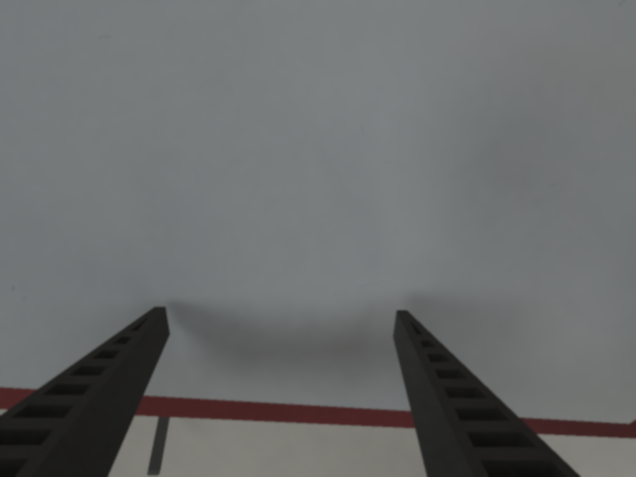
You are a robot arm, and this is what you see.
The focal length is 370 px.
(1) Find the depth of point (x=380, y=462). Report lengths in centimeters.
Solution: 250.1 centimeters.
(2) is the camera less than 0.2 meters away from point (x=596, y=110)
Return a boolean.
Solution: True
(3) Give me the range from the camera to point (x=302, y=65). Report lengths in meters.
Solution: 0.107 meters.
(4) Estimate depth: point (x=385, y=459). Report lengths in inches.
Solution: 97.8 inches.
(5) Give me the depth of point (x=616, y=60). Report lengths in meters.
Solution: 0.119 meters.
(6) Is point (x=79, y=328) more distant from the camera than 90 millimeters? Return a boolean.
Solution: True
